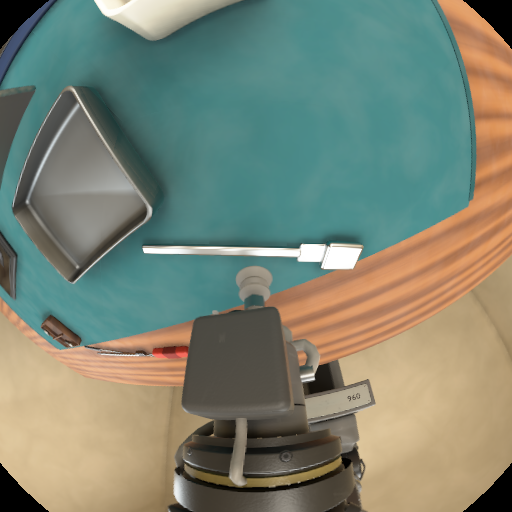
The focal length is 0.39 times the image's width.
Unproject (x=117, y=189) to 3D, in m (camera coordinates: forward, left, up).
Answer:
(0.112, 0.099, 0.048)

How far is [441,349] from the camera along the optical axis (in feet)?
3.64

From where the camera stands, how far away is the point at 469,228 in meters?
0.15

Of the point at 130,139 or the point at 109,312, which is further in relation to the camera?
the point at 109,312

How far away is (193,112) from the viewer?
0.09 metres

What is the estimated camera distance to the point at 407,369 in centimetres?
120.2

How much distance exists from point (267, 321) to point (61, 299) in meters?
0.34

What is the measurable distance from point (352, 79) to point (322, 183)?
2.99 inches

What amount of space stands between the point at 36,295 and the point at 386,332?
0.65 m

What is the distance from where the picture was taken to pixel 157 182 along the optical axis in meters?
0.12

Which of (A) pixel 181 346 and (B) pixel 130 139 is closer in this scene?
(B) pixel 130 139

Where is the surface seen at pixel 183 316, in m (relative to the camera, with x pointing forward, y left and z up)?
(0.209, 0.083, -0.069)

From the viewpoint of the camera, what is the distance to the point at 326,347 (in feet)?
0.96

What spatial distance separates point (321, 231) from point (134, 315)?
0.23 meters

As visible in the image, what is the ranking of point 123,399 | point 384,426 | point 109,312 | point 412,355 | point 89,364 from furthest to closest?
point 123,399, point 412,355, point 384,426, point 89,364, point 109,312

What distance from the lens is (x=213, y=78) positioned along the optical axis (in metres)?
0.08

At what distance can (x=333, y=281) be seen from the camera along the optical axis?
19.1cm

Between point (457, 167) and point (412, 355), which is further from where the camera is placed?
point (412, 355)

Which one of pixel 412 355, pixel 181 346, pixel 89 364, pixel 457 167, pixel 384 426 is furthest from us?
pixel 412 355

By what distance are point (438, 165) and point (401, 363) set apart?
77.25 inches

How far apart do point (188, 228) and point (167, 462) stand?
2.97m

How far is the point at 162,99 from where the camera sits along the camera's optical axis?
8.2 cm

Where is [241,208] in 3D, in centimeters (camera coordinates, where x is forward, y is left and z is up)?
(13.2, 1.0, 3.2)
